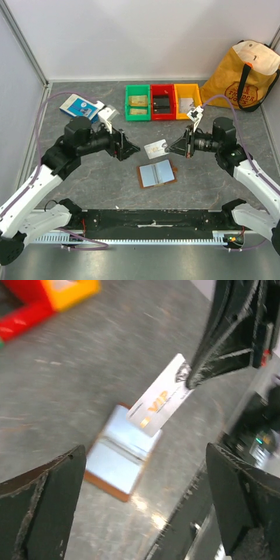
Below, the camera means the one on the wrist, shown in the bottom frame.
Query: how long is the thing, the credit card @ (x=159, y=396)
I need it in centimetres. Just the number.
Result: 8.4
